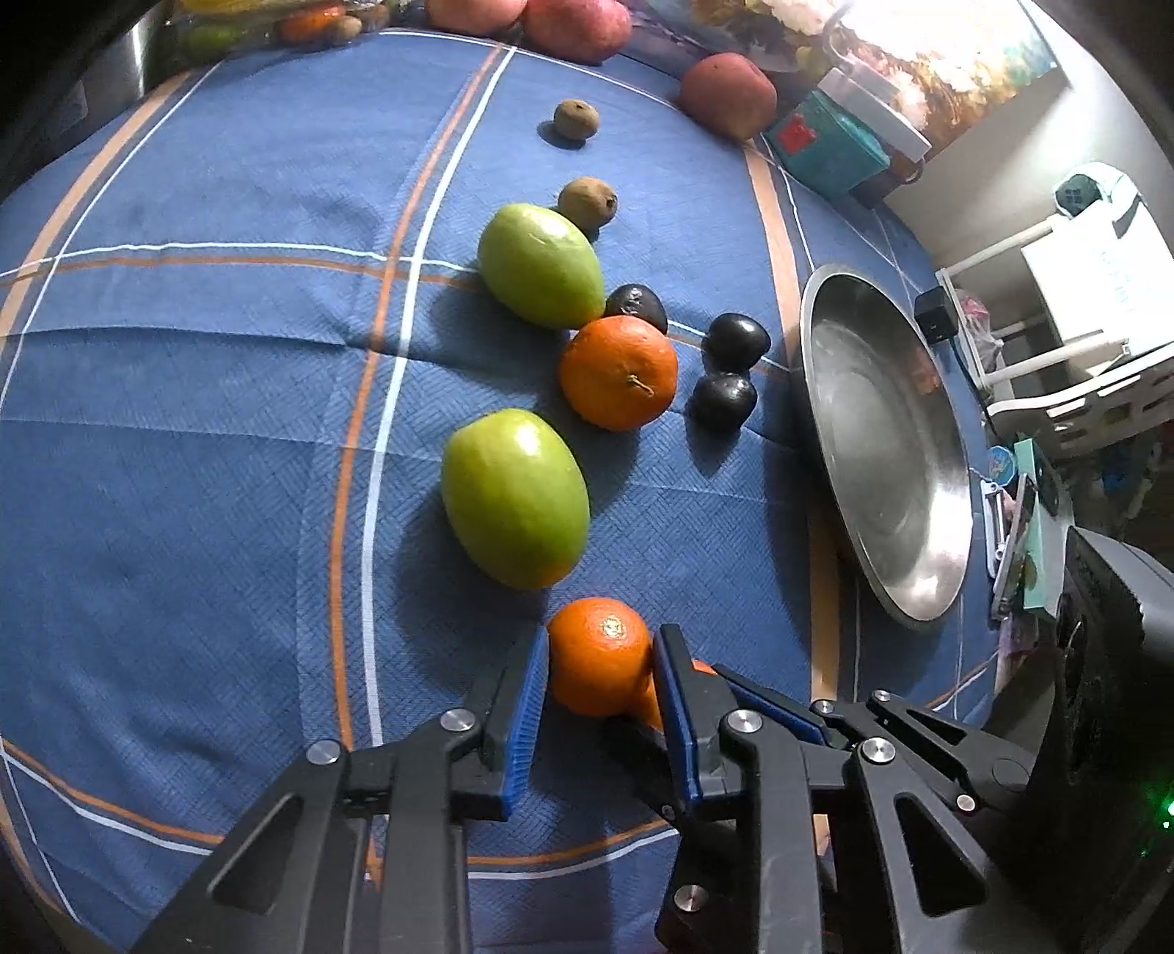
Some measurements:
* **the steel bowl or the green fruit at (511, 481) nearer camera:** the green fruit
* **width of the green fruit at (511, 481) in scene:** 3.7 centimeters
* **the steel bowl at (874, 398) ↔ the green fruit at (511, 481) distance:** 27.6 centimeters
